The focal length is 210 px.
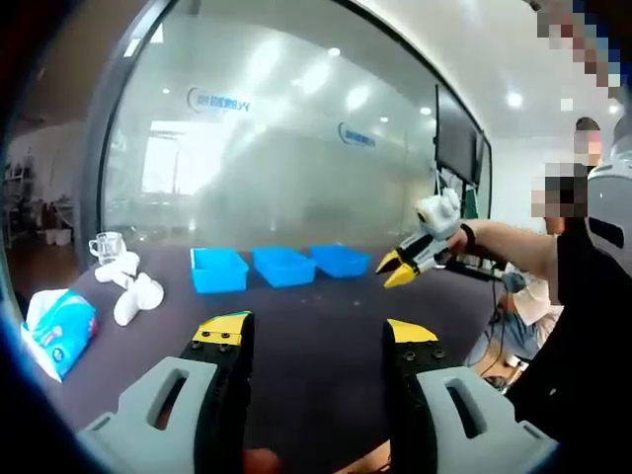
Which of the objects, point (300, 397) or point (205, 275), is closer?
point (300, 397)

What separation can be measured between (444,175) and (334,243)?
2.193 ft

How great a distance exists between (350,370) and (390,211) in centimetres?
103.5

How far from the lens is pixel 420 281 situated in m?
0.549

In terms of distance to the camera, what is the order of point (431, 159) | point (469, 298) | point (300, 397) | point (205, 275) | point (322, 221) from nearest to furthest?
1. point (300, 397)
2. point (205, 275)
3. point (469, 298)
4. point (322, 221)
5. point (431, 159)

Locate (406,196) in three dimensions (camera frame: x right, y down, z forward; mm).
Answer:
(525, -202, 1210)

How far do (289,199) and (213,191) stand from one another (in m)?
0.292

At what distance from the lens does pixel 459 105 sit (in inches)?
66.70

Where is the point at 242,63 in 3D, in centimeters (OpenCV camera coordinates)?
(-29.9, -62.5, 56.7)

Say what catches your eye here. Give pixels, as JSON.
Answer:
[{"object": "clear glass cup", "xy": [107, 244]}, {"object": "tissue pack", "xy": [58, 332]}]

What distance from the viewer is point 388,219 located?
1.149 metres

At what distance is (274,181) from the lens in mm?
745

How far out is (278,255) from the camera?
1.935ft

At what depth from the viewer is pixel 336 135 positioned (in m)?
0.859

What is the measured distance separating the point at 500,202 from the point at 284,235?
11.780ft

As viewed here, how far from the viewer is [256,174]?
70.3cm

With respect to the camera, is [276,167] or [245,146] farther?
[276,167]

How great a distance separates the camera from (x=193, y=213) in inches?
23.76
